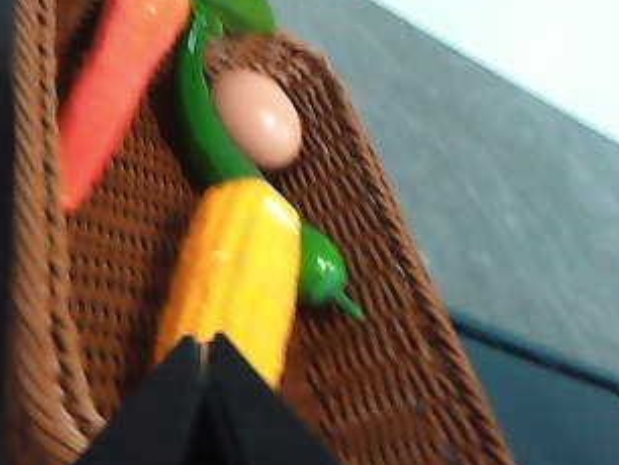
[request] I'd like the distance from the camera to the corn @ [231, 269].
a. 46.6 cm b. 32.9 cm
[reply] b. 32.9 cm
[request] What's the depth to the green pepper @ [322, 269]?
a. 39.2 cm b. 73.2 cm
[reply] a. 39.2 cm
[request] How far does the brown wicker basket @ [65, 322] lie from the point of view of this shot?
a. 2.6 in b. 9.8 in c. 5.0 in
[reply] b. 9.8 in
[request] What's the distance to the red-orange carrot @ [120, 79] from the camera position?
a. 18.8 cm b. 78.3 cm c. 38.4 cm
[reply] c. 38.4 cm
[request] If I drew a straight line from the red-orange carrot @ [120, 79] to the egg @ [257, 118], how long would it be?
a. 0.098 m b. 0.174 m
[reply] a. 0.098 m
